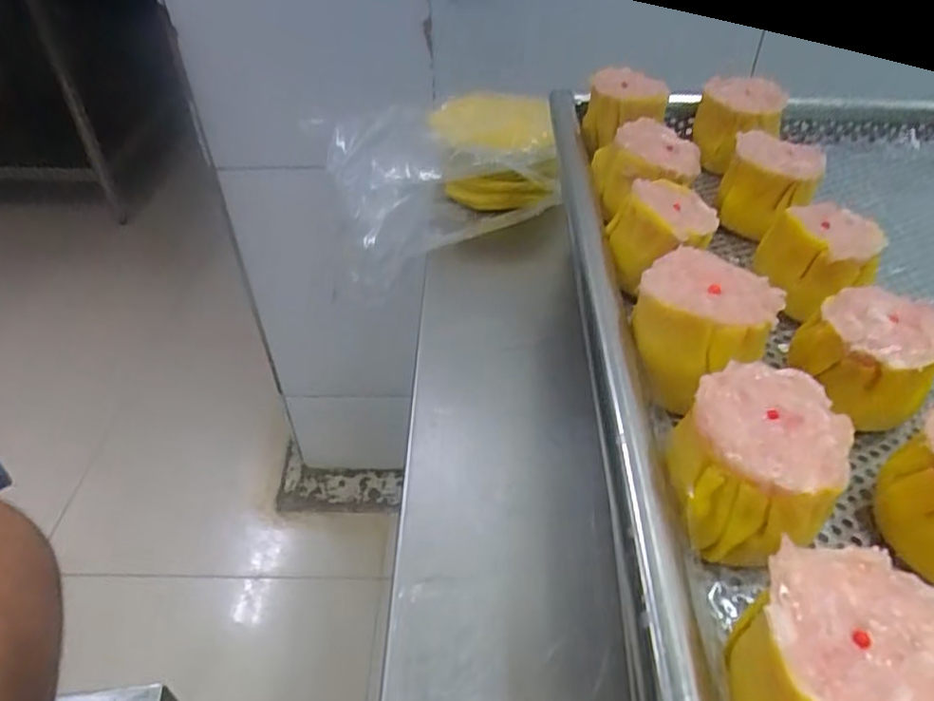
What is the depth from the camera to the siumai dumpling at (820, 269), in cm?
22.4
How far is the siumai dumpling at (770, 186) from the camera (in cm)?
26.2
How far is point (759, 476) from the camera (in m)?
0.134
